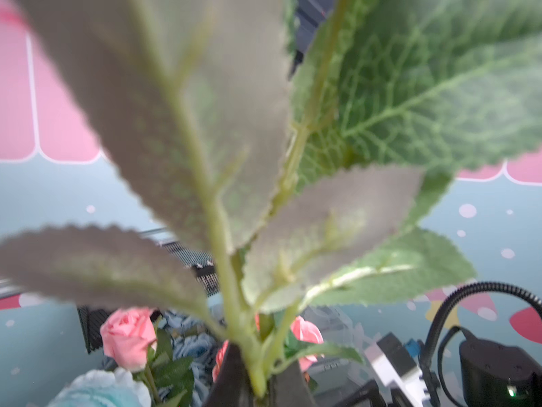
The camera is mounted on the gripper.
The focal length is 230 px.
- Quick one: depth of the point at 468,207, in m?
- about 0.570 m
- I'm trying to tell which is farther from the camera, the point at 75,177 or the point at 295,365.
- the point at 75,177
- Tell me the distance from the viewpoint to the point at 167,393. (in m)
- about 0.283 m
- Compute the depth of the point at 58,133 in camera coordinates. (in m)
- about 0.441 m
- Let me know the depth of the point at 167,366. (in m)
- about 0.286 m
